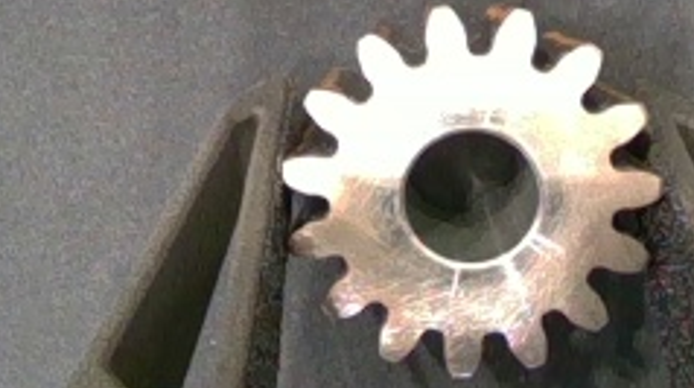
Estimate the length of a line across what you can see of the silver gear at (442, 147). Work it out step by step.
True size ≈ 4.2 cm
Endpoints: (361, 39), (576, 326)
Size in the image = √((576 - 361)² + (326 - 39)²) = 359 px
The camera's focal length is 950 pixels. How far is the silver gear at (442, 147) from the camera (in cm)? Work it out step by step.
Depth = focal length · true size / size in the image = 950 · 4.2 / 359 = 11.1 cm
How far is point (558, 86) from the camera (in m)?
0.108
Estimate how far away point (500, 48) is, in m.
0.107
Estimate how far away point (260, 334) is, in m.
0.088
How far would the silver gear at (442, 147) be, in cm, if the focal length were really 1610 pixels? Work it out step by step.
Depth = focal length · true size / size in the image = 1610 · 4.2 / 359 = 18.8 cm
